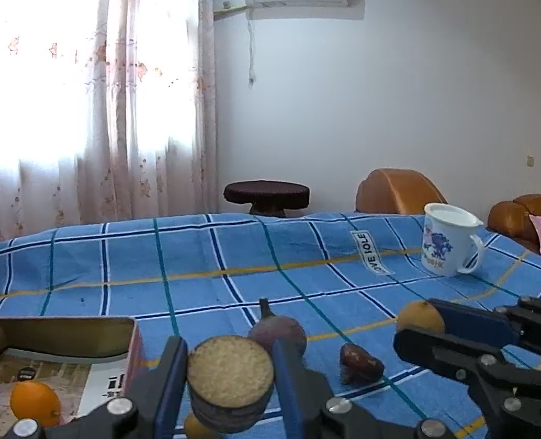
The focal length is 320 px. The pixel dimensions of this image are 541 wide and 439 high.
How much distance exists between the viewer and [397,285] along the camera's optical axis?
0.416 meters

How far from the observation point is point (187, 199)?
7.142 feet

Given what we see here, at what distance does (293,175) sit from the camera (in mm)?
2640

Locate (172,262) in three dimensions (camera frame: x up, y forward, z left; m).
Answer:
(-0.055, 0.407, 0.129)

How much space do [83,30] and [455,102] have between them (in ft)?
8.726

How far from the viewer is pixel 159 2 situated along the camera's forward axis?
5.200 feet

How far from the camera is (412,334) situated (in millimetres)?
130

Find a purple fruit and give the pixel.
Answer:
(281, 334)

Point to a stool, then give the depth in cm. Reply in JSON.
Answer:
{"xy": [266, 195], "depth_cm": 213.6}

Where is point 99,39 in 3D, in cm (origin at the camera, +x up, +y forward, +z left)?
(83.9, 111.3, 71.2)

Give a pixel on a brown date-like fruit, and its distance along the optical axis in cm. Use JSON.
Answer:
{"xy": [360, 370], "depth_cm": 22.1}

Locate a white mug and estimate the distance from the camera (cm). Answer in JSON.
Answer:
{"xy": [449, 242], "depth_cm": 44.1}

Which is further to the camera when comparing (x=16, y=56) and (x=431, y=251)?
(x=16, y=56)

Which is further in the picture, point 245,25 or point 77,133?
point 245,25

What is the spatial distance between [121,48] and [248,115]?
1380 millimetres

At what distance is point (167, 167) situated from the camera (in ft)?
6.634

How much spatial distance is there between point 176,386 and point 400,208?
141.3 cm

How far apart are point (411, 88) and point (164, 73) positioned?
74.22 inches

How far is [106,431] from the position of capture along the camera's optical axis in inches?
2.21

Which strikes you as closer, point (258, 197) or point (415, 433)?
point (415, 433)

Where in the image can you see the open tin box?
(130, 342)

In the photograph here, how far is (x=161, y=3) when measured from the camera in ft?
5.311
